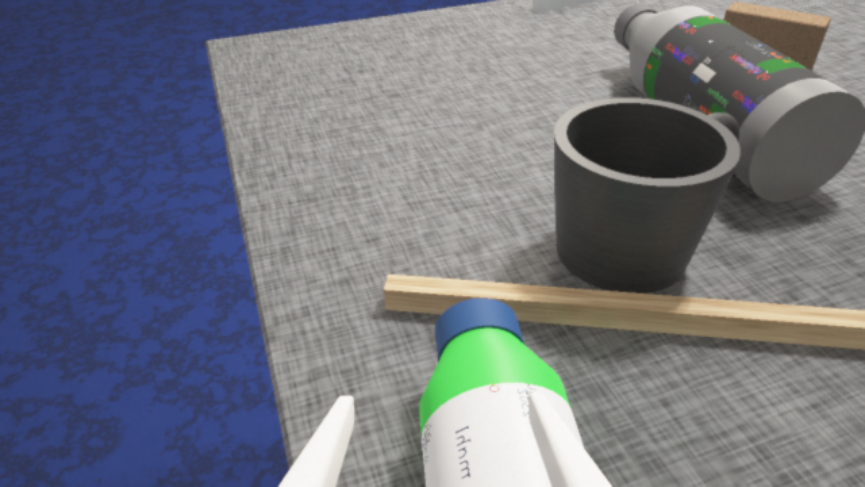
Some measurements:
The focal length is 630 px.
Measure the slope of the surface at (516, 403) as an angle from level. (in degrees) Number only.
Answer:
7
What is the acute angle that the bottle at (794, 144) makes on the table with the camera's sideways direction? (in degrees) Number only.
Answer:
77
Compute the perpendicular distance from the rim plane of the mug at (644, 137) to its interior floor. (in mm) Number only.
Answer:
52
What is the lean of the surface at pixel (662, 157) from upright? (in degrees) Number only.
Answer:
7
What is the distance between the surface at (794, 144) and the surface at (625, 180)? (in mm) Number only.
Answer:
124
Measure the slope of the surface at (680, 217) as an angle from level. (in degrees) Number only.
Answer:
84
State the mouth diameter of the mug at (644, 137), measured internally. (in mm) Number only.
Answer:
63
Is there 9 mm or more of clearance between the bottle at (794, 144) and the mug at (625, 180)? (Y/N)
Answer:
N
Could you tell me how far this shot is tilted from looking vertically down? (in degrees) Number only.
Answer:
52
